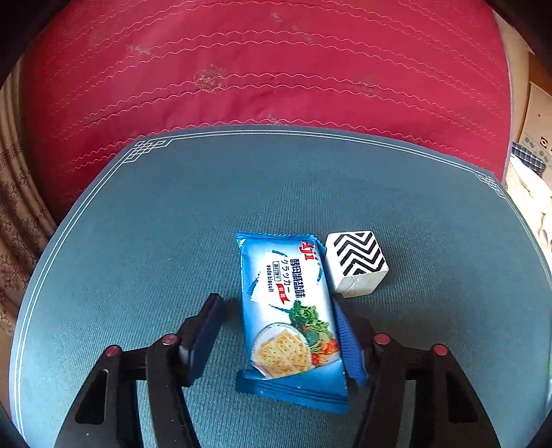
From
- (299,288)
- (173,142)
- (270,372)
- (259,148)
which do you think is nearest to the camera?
(270,372)

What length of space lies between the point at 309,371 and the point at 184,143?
31.6cm

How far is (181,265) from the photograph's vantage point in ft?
0.473

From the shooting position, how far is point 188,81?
1.009ft

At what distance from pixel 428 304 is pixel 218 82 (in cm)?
47.0

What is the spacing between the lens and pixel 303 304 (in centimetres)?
10.5

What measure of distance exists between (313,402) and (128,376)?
0.082 metres

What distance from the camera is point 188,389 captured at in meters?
0.091

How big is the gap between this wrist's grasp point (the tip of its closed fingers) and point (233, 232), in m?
0.064

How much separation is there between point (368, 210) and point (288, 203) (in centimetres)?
7.4

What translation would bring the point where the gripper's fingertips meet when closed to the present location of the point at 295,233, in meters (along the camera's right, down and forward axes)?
(0.014, -0.042, 0.032)

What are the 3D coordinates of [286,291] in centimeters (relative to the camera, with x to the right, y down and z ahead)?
(0.5, 2.5, 10.9)

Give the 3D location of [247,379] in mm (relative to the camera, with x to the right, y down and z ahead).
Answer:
(-15, 67, 88)

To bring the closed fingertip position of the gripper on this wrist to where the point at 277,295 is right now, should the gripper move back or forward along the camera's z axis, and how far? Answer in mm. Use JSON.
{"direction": "back", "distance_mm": 23}

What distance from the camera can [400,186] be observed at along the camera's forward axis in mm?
207

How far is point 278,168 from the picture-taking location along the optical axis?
0.219 m

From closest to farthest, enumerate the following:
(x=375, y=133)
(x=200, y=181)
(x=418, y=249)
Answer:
(x=418, y=249) → (x=200, y=181) → (x=375, y=133)

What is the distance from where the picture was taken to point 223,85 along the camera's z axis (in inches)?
12.83

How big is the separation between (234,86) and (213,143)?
0.599 feet

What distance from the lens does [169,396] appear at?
47 mm

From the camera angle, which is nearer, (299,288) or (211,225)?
(299,288)

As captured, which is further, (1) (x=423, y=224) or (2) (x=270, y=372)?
(1) (x=423, y=224)

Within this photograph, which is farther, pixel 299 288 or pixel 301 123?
pixel 301 123

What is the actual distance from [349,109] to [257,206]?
338 millimetres

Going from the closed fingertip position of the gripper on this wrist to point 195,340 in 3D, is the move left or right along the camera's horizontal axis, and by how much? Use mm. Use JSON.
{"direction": "left", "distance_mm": 34}

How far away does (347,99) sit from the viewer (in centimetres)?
34.2

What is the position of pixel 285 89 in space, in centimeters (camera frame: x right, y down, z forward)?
(1.6, -30.0, 33.9)
